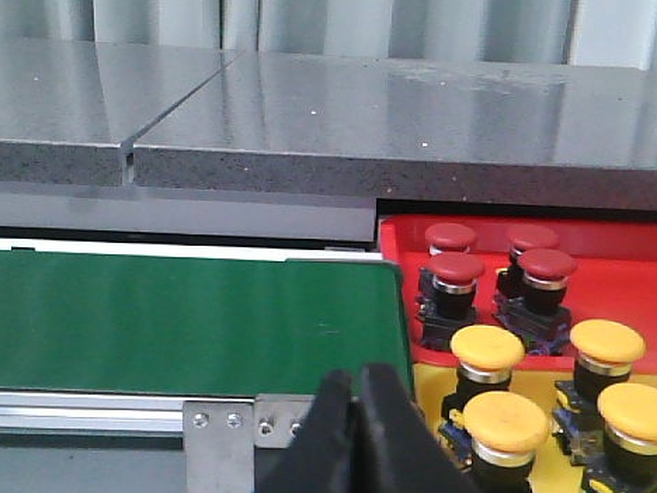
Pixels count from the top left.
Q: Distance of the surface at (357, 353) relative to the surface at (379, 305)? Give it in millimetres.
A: 55
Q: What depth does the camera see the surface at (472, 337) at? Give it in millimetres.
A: 371
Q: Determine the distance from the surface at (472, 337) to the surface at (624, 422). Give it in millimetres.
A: 87
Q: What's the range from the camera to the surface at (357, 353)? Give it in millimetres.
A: 365
